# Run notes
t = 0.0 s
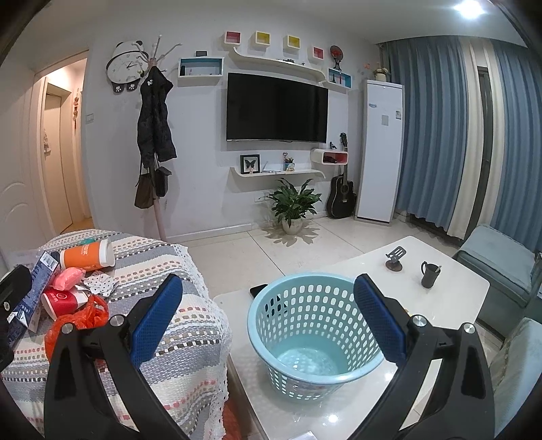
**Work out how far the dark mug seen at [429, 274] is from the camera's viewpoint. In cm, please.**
That's 68.9 cm.

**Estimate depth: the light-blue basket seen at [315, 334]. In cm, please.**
That's 49.3 cm.

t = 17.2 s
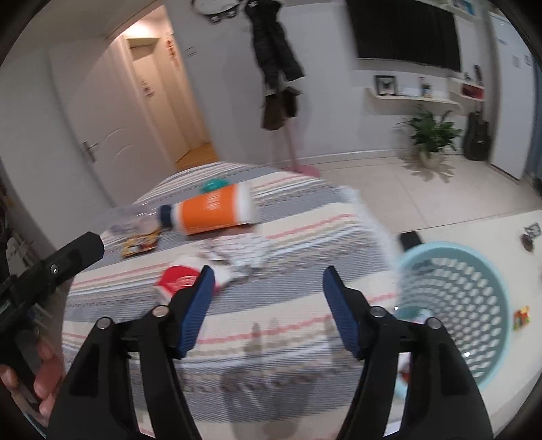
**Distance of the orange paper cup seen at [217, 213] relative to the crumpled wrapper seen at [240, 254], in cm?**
6.3 cm

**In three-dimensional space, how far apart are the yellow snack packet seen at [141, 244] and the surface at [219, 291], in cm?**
I get 18.5 cm.

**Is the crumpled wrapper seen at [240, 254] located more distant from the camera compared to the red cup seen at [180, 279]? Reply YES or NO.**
YES

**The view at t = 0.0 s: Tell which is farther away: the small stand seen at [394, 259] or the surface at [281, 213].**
That would be the surface at [281, 213].

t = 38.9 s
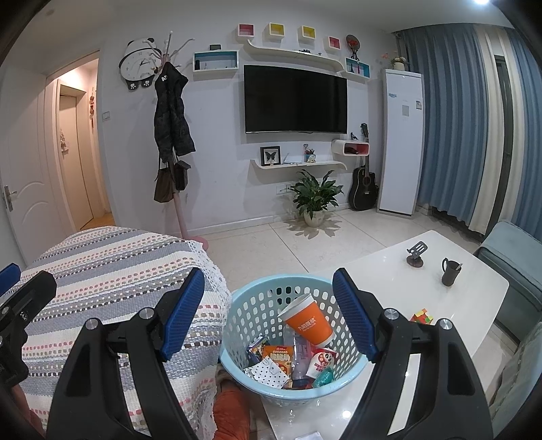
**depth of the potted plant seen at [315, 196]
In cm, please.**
Depth: 177.4 cm.

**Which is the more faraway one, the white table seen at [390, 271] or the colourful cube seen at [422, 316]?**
The white table is deeper.

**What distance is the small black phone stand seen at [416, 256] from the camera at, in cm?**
Around 77.4 cm.

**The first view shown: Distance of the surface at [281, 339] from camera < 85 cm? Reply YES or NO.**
YES

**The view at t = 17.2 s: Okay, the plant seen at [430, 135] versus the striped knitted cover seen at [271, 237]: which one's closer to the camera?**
The striped knitted cover, it seems.

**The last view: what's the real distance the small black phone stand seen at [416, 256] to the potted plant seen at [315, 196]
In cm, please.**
109.9 cm or so.

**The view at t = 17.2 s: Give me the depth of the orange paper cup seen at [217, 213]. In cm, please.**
26.7 cm or so.

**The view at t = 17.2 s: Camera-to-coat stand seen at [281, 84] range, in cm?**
About 112.0 cm from the camera.

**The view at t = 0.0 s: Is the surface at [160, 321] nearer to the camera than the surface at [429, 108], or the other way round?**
The nearer one is the surface at [160, 321].

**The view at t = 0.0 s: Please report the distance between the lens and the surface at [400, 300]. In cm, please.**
Somewhere near 66.5 cm.

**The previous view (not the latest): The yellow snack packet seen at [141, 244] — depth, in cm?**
The depth is 30.9 cm.

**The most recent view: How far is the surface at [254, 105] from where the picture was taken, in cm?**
It's roughly 158.7 cm from the lens.

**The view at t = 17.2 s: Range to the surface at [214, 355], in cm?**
About 17.5 cm from the camera.

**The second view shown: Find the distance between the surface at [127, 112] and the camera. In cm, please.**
I'd estimate 151.2 cm.

